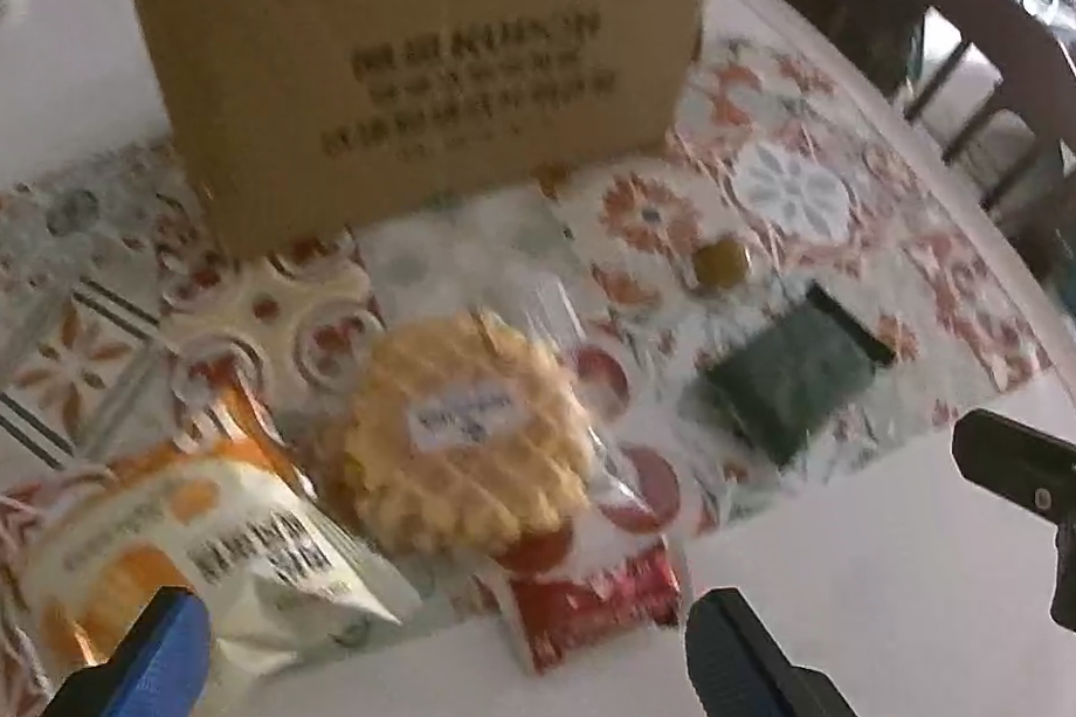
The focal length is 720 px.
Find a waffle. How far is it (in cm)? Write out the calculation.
Location: (466, 432)
Edges: (344, 432), (590, 432)
Span in pixels = 590 - 344 = 246 px
True span ≈ 8.4 cm
Depth = focal length * true span / span in pixels = 720 * 8.4 / 246 = 24.6 cm
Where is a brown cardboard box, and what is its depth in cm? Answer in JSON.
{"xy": [387, 9], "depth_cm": 21.9}
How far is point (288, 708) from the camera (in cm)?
21.7
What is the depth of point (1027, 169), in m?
0.42
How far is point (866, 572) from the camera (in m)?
0.24
